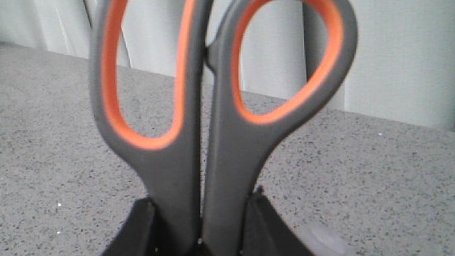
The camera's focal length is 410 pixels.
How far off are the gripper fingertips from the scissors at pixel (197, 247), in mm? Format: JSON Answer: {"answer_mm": 14}
